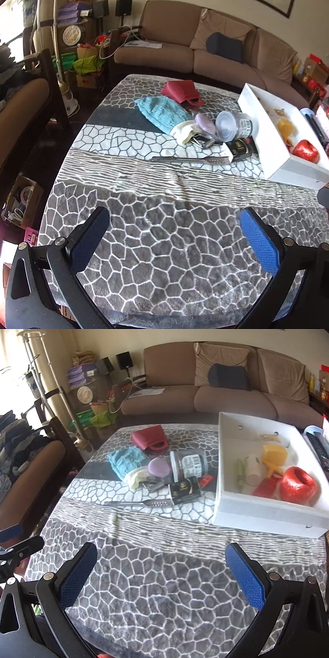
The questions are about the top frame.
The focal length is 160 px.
camera-to-white box located at (299, 174) distance (cm) ... 30.5
true distance the red purse located at (181, 90) to point (248, 56) (cm) ... 141.6
point (181, 288) vs the red purse located at (181, 90) nearer camera ... point (181, 288)
the teal cloth located at (162, 113) distance to camera (cm) ... 41.1
viewer distance to point (212, 202) (cm) ... 30.5
Distance (the teal cloth located at (162, 113), the white box located at (299, 174)) (cm) ... 42.1
